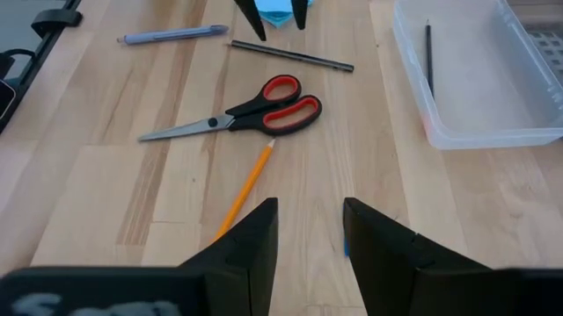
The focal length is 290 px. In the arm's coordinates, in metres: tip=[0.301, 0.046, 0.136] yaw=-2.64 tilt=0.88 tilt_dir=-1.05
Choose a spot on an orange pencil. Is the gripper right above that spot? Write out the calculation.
Orange pencil: pixel (235, 209)
Spot straight below the gripper: (300, 269)
Error right in the image ~ -0.058 m
Error up in the image ~ 0.051 m
Image right, in the arm's axes = (cos(yaw), sin(yaw)) = (cos(-2.64), sin(-2.64)) = (-0.877, -0.481)
Image up, in the arm's axes = (-sin(yaw), cos(yaw)) = (0.481, -0.877)
Move = error right * image right + error up * image up = -0.058 * (-0.877, -0.481) + 0.051 * (0.481, -0.877) = (0.075, -0.017) m
Target = tip + move = (0.301, 0.046) + (0.075, -0.017) = (0.376, 0.029) m
Length of the move = sqrt(0.075**2 + (-0.017)**2) = 0.077 m
Lined up (within 0.02 m)? 0.077 >= 0.02, so no
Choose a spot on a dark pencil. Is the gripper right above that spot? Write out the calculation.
Dark pencil: pixel (428, 31)
Spot straight below the gripper: (300, 269)
Error right in the image ~ 0.175 m
Error up in the image ~ 0.291 m
Image right, in the arm's axes = (cos(yaw), sin(yaw)) = (cos(-2.64), sin(-2.64)) = (-0.877, -0.481)
Image up, in the arm's axes = (-sin(yaw), cos(yaw)) = (0.481, -0.877)
Move = error right * image right + error up * image up = 0.175 * (-0.877, -0.481) + 0.291 * (0.481, -0.877) = (-0.014, -0.339) m
Target = tip + move = (0.301, 0.046) + (-0.014, -0.339) = (0.287, -0.293) m
Length of the move = sqrt((-0.014)**2 + (-0.339)**2) = 0.339 m
Lined up (within 0.02 m)? 0.339 >= 0.02, so no
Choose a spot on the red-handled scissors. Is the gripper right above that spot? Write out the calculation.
Red-handled scissors: pixel (252, 115)
Spot straight below the gripper: (300, 269)
Error right in the image ~ -0.046 m
Error up in the image ~ 0.153 m
Image right, in the arm's axes = (cos(yaw), sin(yaw)) = (cos(-2.64), sin(-2.64)) = (-0.877, -0.481)
Image up, in the arm's axes = (-sin(yaw), cos(yaw)) = (0.481, -0.877)
Move = error right * image right + error up * image up = -0.046 * (-0.877, -0.481) + 0.153 * (0.481, -0.877) = (0.114, -0.112) m
Target = tip + move = (0.301, 0.046) + (0.114, -0.112) = (0.415, -0.066) m
Length of the move = sqrt(0.114**2 + (-0.112)**2) = 0.160 m
Lined up (within 0.02 m)? 0.160 >= 0.02, so no
